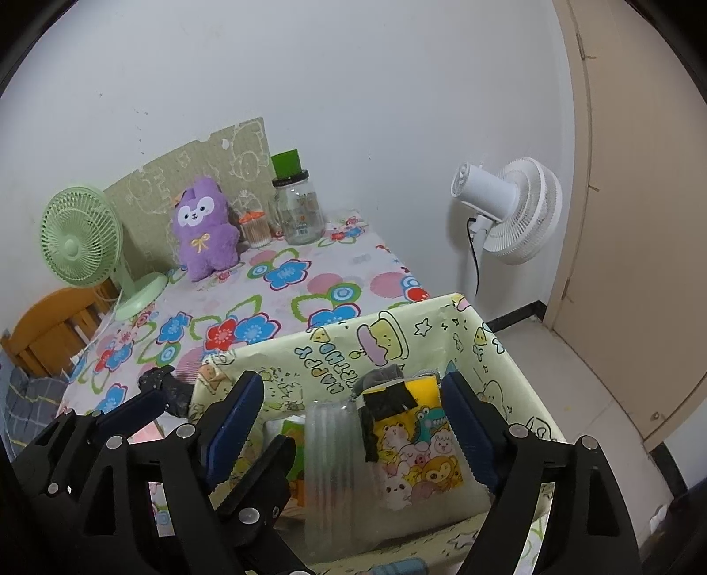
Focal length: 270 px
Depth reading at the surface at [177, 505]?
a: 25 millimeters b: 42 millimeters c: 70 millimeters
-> b
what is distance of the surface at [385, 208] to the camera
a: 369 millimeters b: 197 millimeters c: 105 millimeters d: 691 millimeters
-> d
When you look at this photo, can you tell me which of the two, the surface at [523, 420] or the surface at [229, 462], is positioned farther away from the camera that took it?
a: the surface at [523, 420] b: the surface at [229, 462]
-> a
